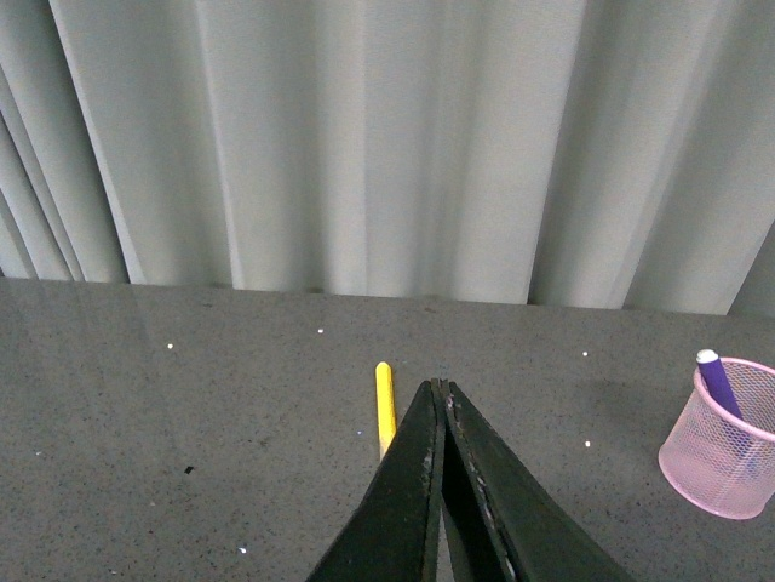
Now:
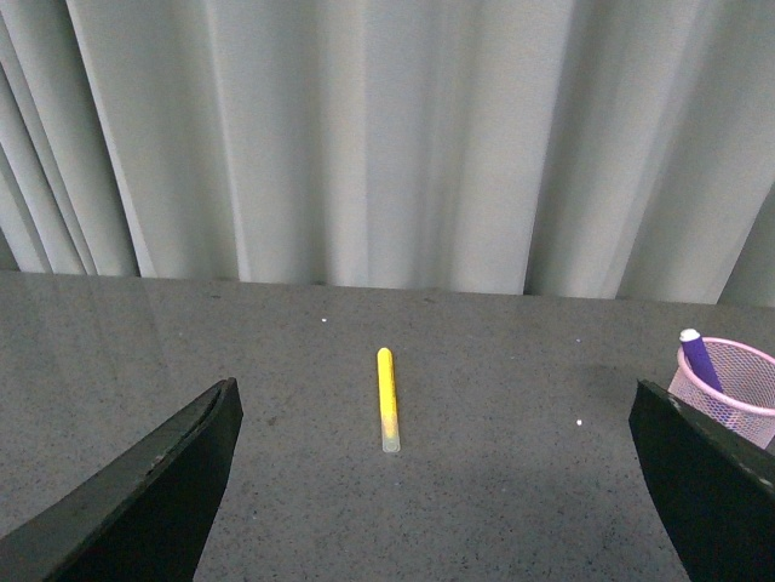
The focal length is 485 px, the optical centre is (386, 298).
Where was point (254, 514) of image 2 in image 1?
[244, 547]
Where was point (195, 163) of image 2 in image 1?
[186, 165]
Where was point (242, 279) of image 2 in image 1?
[236, 286]
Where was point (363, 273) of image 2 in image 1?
[362, 281]
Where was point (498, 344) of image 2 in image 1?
[501, 358]
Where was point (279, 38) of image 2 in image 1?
[273, 35]
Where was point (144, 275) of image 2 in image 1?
[134, 282]
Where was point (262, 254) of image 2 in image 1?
[256, 260]
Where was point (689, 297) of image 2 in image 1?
[699, 307]
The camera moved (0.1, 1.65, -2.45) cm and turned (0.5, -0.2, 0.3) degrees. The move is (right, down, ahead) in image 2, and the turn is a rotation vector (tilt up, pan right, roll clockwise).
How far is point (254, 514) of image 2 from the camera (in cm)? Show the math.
Match in image 1: (244, 547)
Lens distortion: small
Corrected for the turn = (244, 547) rotated by (-0.5, 0.2, -0.3) degrees = (247, 553)
Parallax in y = 553 - 514 = 39 px
Pixels from centre = 553 - 298 = 255 px
Depth = (focal length · move down - pixels from centre · move ahead) / parallax = (485 · 1.65 - 255 · (-2.45)) / 39 = (800.25 - (-624.75)) / 39 = 1425 / 39 = 36.5 cm
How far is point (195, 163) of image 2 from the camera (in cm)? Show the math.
Match in image 1: (186, 165)
Lens distortion: small
Corrected for the turn = (186, 165) rotated by (-0.5, 0.2, -0.3) degrees = (188, 171)
Parallax in y = 171 - 163 = 8 px, too small to triangulate
Depth by eye ≈ 60.8 cm
